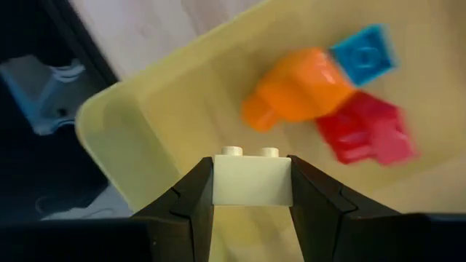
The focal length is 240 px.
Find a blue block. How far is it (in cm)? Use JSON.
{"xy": [362, 50], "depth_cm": 15.6}
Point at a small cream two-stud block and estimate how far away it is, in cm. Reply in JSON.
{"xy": [253, 175], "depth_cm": 9.7}
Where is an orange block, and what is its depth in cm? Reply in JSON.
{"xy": [298, 92], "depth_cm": 12.8}
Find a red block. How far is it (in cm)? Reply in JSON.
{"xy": [368, 131], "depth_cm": 13.1}
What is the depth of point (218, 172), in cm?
9.6
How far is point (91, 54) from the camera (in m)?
0.181
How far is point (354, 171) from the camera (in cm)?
20.8
